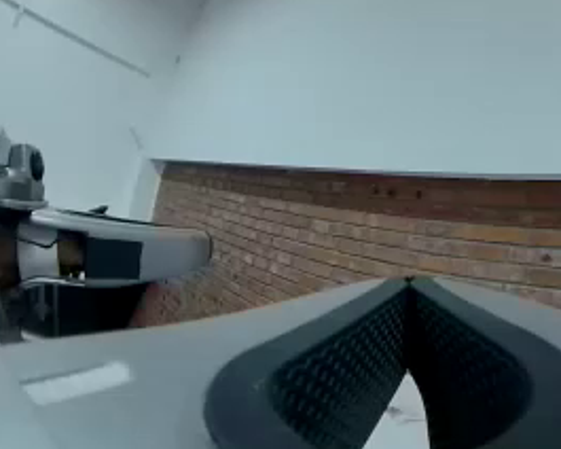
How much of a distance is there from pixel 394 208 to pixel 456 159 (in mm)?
350

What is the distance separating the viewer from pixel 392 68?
101.8cm

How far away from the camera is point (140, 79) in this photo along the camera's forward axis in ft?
9.096

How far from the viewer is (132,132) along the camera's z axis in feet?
9.279

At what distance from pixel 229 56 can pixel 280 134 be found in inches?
39.85

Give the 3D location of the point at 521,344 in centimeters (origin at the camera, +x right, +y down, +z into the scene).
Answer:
(5.3, 3.3, 6.3)

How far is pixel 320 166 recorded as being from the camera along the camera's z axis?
4.084 ft

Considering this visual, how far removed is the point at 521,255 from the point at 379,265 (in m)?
0.508

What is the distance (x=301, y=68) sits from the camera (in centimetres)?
143.8

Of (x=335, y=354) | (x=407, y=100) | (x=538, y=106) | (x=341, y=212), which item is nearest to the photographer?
(x=335, y=354)

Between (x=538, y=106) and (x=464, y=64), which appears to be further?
(x=464, y=64)

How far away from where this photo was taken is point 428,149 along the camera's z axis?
2.903 ft

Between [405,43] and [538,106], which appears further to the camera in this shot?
[405,43]

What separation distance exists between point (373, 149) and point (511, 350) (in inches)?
41.76

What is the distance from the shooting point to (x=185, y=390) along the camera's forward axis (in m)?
0.070

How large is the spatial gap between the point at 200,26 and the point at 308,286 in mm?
2615

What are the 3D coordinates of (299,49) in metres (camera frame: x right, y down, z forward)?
(0.048, -0.862, 1.483)

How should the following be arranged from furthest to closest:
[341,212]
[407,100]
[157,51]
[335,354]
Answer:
1. [157,51]
2. [341,212]
3. [407,100]
4. [335,354]

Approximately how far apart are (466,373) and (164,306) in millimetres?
2695

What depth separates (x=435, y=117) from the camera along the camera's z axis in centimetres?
87.3

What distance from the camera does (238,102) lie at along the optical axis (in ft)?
6.039

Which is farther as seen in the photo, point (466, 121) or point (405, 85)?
point (405, 85)

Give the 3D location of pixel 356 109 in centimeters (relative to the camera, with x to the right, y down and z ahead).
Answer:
(26.8, -42.8, 113.2)
